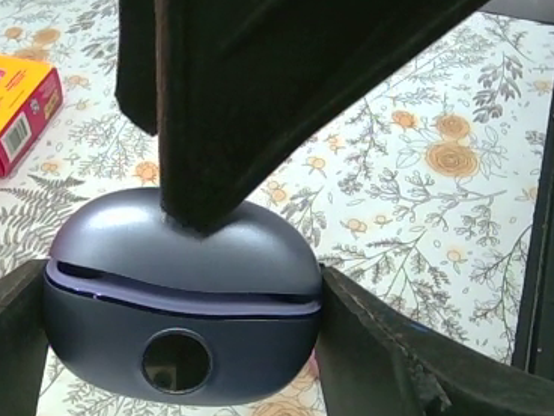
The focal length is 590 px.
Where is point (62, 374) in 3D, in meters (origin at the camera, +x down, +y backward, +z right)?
(0.102, -0.346, -0.131)

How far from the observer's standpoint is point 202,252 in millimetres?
121

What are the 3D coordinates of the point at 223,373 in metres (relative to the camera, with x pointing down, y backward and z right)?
(0.036, -0.127, -0.012)

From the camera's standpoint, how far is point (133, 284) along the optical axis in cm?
12.0

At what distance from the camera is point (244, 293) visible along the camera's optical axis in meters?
0.12

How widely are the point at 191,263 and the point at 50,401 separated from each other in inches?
10.44

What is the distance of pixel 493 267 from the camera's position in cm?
42.1

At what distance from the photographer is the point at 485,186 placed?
47.3 cm

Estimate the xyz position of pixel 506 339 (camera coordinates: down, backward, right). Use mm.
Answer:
(81, -385, 139)

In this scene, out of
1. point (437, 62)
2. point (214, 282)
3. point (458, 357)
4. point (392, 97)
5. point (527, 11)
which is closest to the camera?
point (458, 357)

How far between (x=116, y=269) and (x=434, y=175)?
39.3 centimetres

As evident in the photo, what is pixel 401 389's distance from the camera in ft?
0.29

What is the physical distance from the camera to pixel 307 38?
10.4cm

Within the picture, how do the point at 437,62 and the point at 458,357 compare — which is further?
the point at 437,62

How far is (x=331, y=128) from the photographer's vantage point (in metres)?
0.51

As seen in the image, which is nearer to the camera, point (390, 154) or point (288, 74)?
point (288, 74)

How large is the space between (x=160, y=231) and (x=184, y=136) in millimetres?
23

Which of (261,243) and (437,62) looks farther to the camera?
(437,62)

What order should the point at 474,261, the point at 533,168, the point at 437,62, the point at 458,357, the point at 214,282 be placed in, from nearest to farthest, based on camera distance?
1. the point at 458,357
2. the point at 214,282
3. the point at 474,261
4. the point at 533,168
5. the point at 437,62

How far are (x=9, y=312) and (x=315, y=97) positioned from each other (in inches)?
2.75

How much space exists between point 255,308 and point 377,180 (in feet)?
1.18

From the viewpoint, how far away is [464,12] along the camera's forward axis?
0.10 m

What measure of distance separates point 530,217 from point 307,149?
0.555 ft
